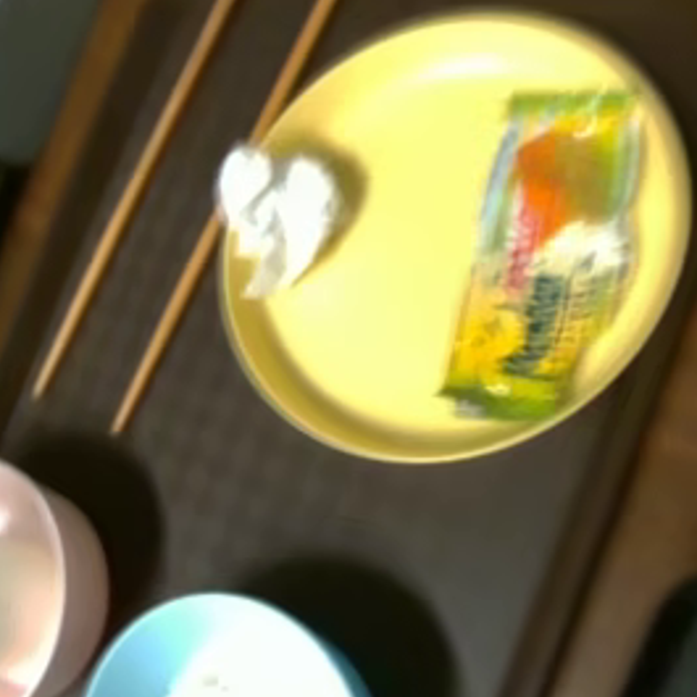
0.1m wide hole, the plate @ [345, 343] pass or not
Return a boolean.
=> false
Along the viewing direction, how far away is the bowl @ [201, 624]? Use meters.
=> 0.337m
